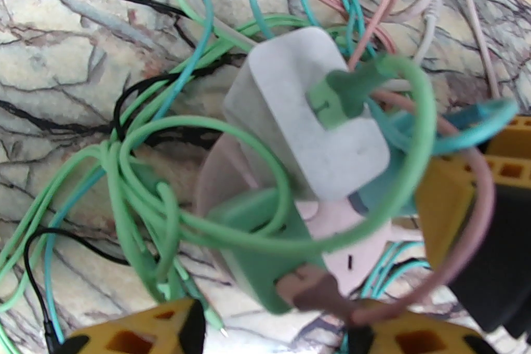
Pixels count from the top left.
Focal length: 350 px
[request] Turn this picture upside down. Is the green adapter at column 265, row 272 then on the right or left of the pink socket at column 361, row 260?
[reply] Right.
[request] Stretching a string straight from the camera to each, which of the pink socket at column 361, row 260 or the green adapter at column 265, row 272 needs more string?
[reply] The pink socket.
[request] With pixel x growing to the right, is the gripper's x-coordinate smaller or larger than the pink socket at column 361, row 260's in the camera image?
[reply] Smaller.
